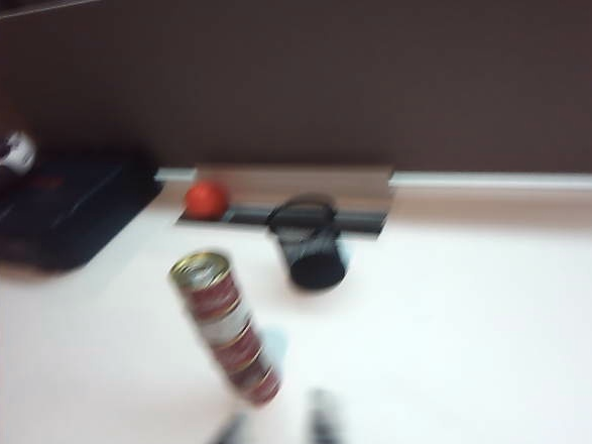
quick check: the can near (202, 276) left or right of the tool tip left
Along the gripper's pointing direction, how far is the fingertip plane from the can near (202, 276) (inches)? 10.0 inches
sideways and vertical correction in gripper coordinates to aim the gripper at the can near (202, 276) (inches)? 3.9 inches left, then 5.9 inches down
